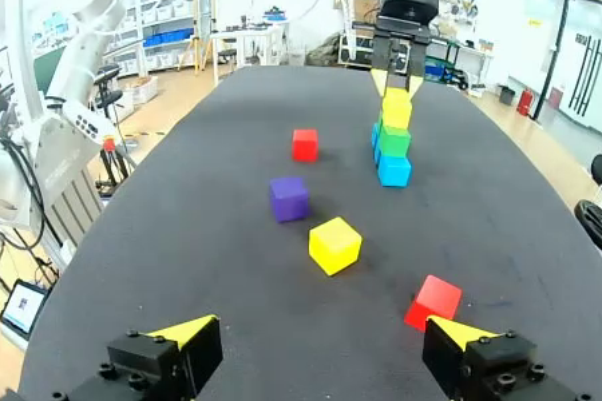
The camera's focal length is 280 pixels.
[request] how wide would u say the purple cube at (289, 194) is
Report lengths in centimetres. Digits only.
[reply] 3.4
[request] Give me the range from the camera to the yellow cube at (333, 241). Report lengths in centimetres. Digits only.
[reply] 21.7
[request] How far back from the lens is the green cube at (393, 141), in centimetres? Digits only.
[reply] 31.0
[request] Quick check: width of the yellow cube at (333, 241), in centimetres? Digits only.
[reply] 4.0
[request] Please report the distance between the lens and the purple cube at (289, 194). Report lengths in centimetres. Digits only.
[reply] 25.5
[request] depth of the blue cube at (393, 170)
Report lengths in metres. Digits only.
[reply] 0.317
